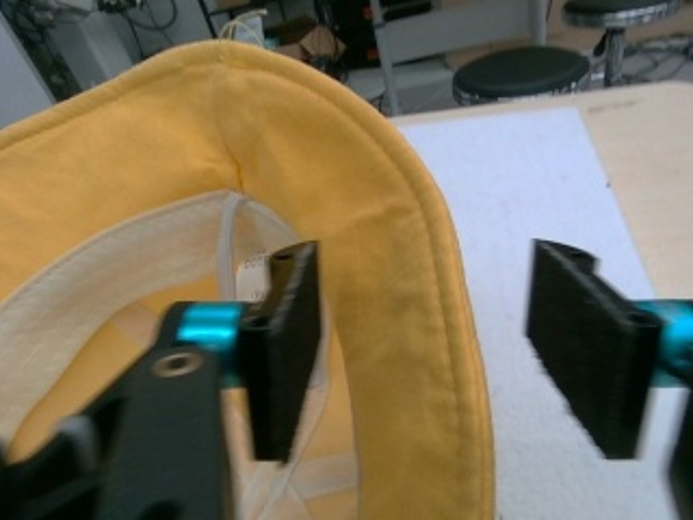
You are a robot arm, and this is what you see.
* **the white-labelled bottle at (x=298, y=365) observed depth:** not found
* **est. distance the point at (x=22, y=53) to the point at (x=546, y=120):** 105 inches
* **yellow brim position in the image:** (x=384, y=228)
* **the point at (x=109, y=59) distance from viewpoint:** 115 inches
